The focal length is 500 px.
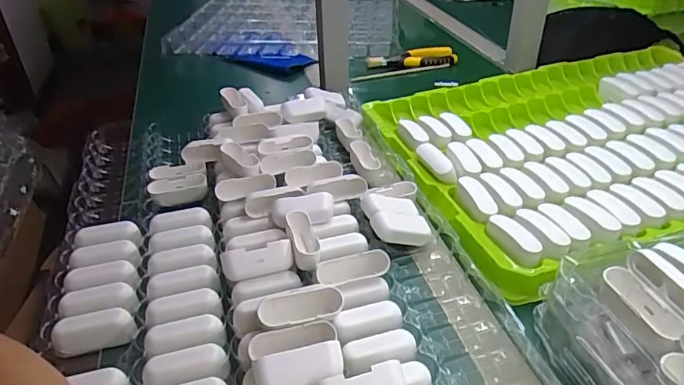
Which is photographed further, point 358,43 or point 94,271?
point 358,43

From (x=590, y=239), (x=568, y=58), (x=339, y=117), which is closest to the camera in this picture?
(x=590, y=239)

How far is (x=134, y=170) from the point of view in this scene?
641 millimetres

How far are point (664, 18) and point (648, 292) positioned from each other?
0.891m

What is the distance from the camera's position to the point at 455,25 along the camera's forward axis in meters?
1.082

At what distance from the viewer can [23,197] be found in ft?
3.549

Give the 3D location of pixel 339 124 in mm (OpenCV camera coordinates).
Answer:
(-3, -94, 682)

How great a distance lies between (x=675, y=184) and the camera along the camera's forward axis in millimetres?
539

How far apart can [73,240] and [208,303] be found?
7.07 inches

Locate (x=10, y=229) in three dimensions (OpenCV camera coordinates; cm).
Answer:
(-66.3, 7.3, 99.4)

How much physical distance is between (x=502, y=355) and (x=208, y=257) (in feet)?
0.919

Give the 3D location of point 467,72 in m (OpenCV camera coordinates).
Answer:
(0.225, -0.216, 0.890)

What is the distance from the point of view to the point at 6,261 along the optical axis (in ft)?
3.308

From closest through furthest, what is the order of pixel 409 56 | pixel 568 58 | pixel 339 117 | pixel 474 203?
pixel 474 203 → pixel 339 117 → pixel 568 58 → pixel 409 56

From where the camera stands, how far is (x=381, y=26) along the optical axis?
1039mm

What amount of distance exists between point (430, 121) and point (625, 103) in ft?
0.879

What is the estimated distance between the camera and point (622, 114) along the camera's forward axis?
657 millimetres

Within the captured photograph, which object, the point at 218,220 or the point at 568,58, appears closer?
the point at 218,220

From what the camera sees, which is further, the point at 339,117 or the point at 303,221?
the point at 339,117

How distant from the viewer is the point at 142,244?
1.682 ft

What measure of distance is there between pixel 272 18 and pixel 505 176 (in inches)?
29.35

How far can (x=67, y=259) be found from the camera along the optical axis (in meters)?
0.491

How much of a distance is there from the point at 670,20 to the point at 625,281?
35.25 inches
